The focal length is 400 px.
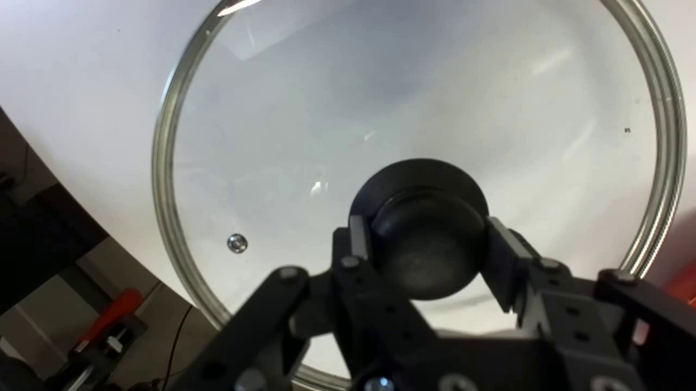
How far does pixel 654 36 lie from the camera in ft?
0.55

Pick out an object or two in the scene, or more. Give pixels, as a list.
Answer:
- glass lid (293, 135)

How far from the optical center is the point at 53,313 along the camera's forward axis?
4.135ft

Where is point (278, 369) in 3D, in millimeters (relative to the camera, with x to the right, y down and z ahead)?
(-17, 42, 98)

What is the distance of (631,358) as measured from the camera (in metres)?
0.12

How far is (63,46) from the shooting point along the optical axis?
0.26 meters

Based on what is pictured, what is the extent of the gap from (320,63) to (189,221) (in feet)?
0.52

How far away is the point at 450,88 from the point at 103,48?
226mm

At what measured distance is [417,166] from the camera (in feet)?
0.55

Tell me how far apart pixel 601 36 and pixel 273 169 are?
8.67 inches

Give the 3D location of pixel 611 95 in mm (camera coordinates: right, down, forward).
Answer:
(161, -63, 245)

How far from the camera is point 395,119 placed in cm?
26.3

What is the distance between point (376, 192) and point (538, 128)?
0.15 metres

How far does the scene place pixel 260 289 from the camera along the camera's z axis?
11.1cm

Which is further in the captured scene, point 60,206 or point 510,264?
point 60,206

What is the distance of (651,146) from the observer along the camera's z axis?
255 millimetres

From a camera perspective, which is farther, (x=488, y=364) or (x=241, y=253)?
(x=241, y=253)

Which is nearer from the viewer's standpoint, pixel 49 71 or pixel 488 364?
pixel 488 364
